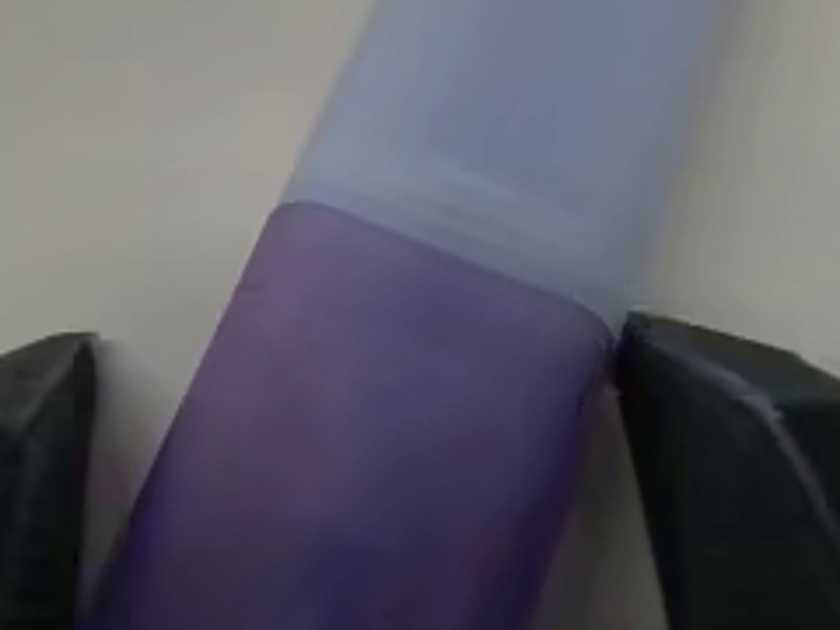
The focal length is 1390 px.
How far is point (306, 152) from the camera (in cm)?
10.2
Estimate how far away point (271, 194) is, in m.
0.111
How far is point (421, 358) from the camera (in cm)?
9.0
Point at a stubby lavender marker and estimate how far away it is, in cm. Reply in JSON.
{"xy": [316, 603], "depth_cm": 8.4}
